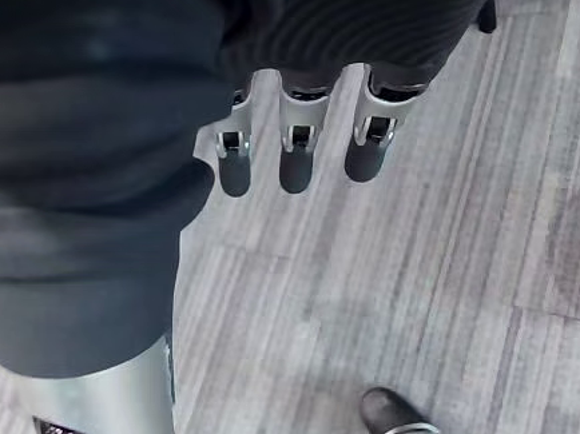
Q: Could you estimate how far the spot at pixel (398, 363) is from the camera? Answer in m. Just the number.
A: 0.573
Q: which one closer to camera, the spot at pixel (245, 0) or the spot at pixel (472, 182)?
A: spot at pixel (245, 0)
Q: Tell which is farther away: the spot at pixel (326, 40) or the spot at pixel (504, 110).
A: spot at pixel (504, 110)
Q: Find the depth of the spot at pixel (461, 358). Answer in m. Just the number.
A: 0.557
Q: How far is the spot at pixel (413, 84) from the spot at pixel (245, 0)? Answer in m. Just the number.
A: 0.060
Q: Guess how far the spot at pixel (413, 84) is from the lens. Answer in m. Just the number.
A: 0.105
